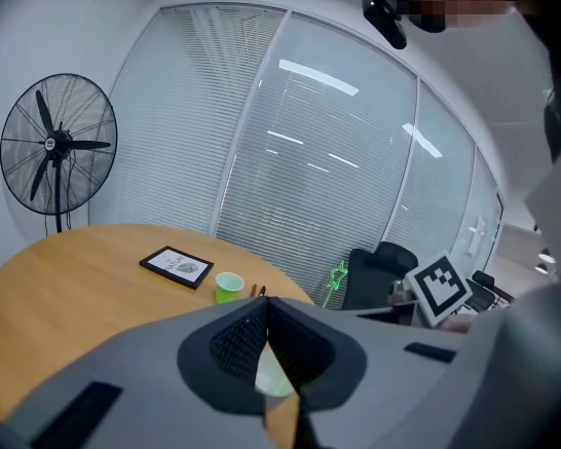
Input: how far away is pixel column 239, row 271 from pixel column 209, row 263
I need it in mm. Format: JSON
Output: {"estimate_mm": 120}
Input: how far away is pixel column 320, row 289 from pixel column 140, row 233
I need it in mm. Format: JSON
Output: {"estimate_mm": 1106}
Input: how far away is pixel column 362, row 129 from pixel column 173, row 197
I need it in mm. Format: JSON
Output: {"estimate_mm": 1216}
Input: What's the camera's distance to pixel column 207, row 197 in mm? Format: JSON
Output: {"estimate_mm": 815}
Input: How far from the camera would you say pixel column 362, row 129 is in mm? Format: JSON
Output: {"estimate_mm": 817}
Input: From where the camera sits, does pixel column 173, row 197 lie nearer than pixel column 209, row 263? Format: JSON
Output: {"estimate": false}
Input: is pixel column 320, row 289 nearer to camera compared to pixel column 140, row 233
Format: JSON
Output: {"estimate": false}
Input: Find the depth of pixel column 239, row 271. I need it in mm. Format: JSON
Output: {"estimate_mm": 563}
